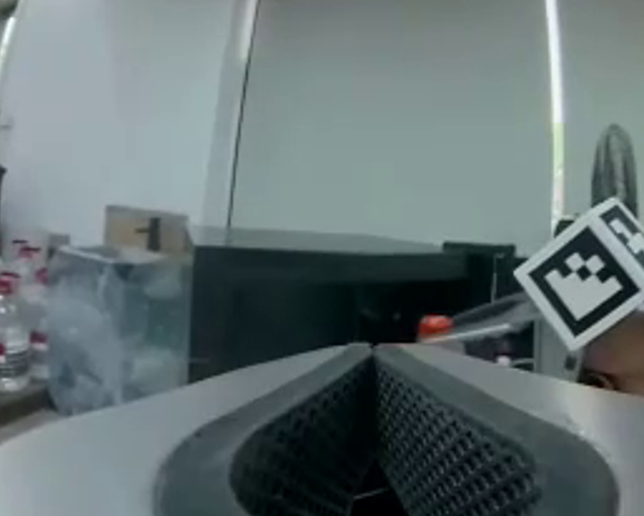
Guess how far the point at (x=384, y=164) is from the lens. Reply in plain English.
Seen from the camera, the point at (x=384, y=164) lies at a depth of 193.1 centimeters.

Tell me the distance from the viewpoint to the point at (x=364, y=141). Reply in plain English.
The point at (x=364, y=141) is at a depth of 194.3 centimeters.

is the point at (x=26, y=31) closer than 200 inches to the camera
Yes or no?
Yes.

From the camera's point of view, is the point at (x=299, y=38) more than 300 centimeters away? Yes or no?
No.

